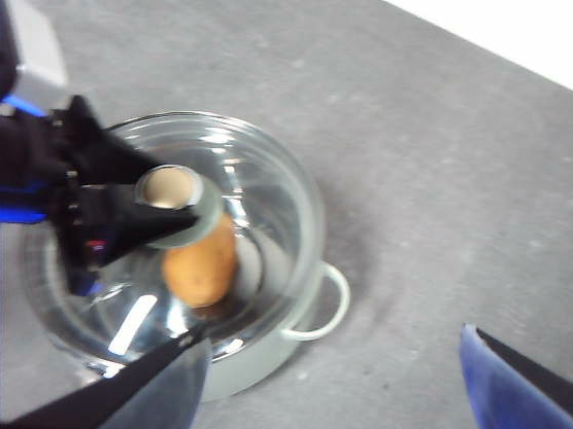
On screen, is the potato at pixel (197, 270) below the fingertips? No
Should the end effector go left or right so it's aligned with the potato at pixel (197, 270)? Left
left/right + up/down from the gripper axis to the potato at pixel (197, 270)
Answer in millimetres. 123 mm left and 97 mm down
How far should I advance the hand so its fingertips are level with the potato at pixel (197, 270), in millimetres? 261 mm
